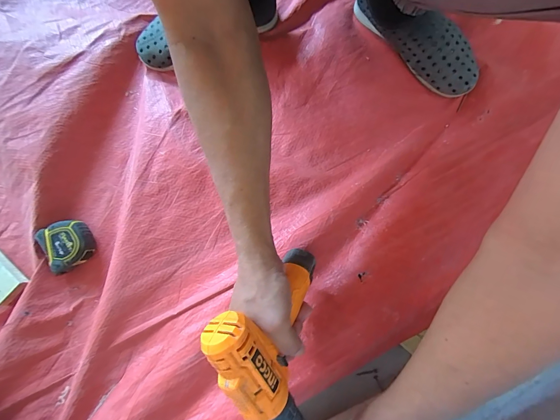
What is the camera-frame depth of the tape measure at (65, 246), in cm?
45.7
